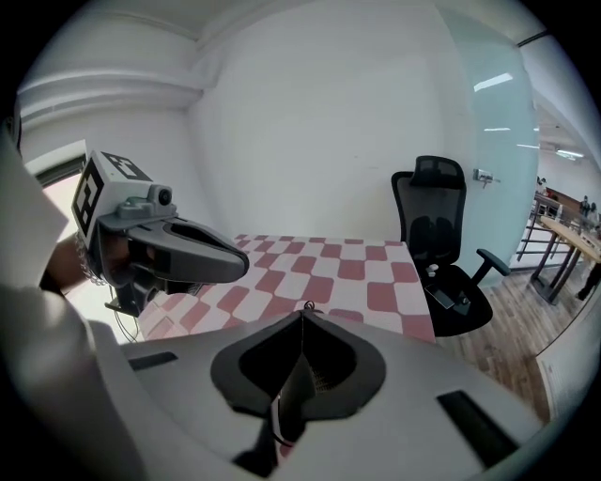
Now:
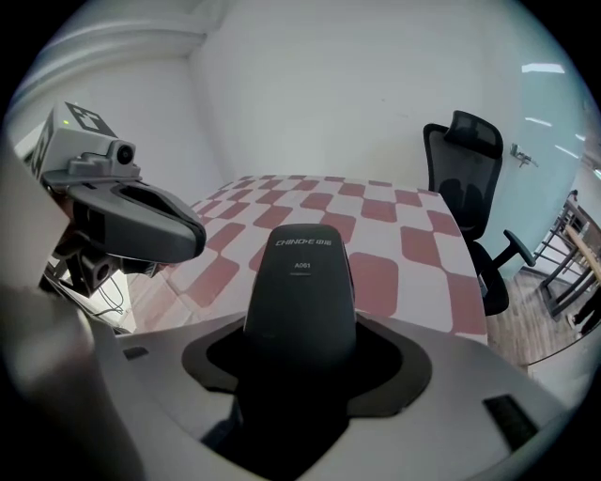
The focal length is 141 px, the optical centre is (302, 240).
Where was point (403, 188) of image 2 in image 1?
[372, 243]
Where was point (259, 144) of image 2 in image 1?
[250, 199]
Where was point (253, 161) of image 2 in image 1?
[244, 213]
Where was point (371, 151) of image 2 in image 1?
[348, 202]
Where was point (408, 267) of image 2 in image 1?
[372, 316]
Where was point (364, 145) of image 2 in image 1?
[342, 197]
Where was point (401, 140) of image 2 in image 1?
[373, 190]
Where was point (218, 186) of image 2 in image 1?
hidden
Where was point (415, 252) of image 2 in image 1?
[378, 303]
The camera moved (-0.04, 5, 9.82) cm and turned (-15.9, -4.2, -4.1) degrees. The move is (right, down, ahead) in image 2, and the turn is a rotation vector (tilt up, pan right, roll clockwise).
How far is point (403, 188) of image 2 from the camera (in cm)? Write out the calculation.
In image 1: (372, 243)
Lens distortion: too large to triangulate
Depth by eye ≈ 33.8 cm
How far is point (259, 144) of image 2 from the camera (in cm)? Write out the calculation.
In image 1: (250, 199)
Lens distortion: too large to triangulate
Depth by eye ≈ 98.5 cm
